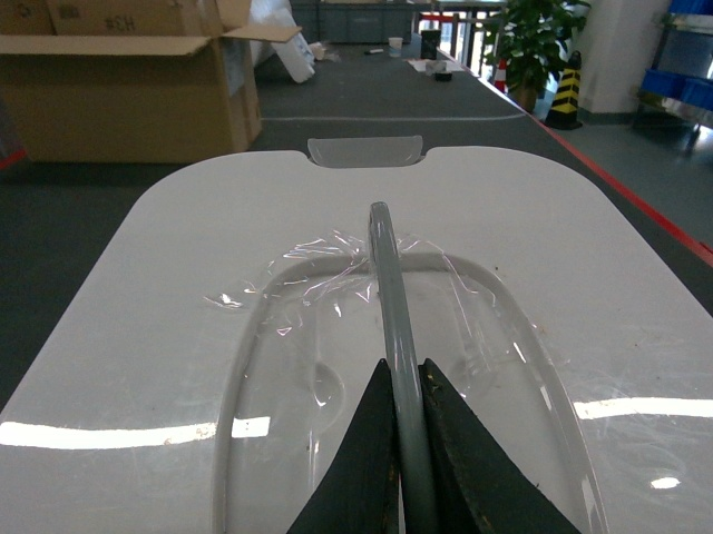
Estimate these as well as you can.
> Is the spot at pixel (290, 275) more distant from the camera than 200 millimeters?
no
> Tell me the distance from the viewpoint to the spot at pixel (240, 97). Roughly is fine.
1001 millimeters or so.
> whether the spot at pixel (304, 314) is farther from the viewer than the spot at pixel (195, 439)
yes
